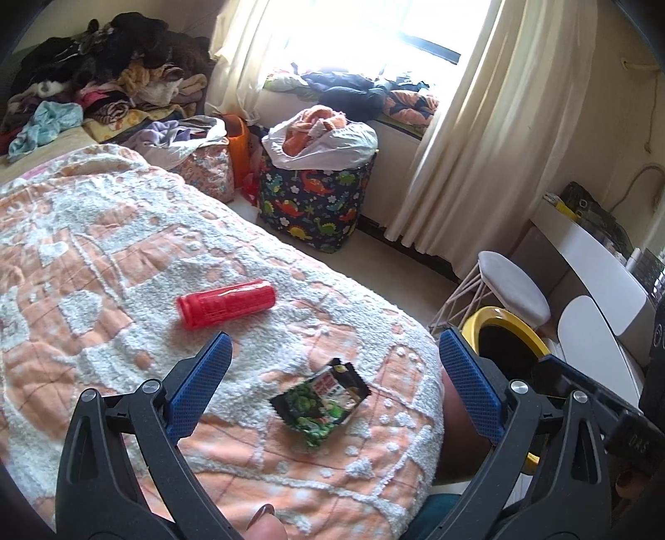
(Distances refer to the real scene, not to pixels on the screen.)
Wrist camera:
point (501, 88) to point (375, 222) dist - 1018 mm
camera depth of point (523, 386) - 62 mm
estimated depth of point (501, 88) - 763 mm
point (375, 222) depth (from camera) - 1434 mm
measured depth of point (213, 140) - 1065 mm
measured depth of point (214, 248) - 269 mm
